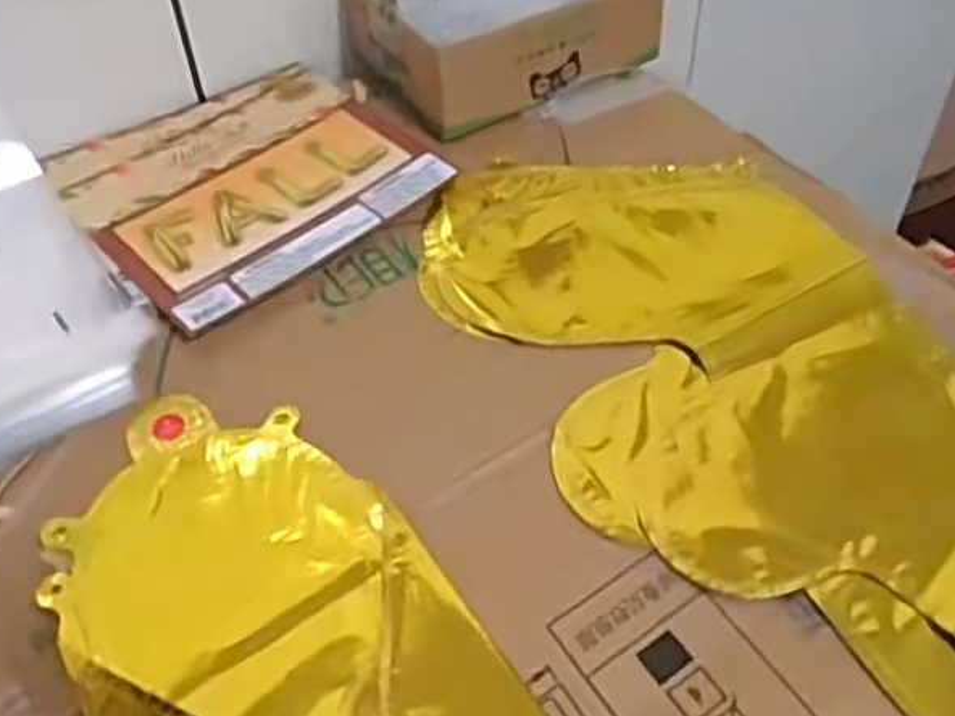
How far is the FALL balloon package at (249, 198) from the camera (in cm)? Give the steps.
Edge pixels: (117, 285), (406, 125)
Physical span ~ 20.6 cm
Span in pixels = sqrt((406 - 117)**2 + (285 - 125)**2) = 330 px
Focal length ~ 990 px
Distance = focal length * physical span / span in pixels = 990 * 20.6 / 330 = 61.8 cm
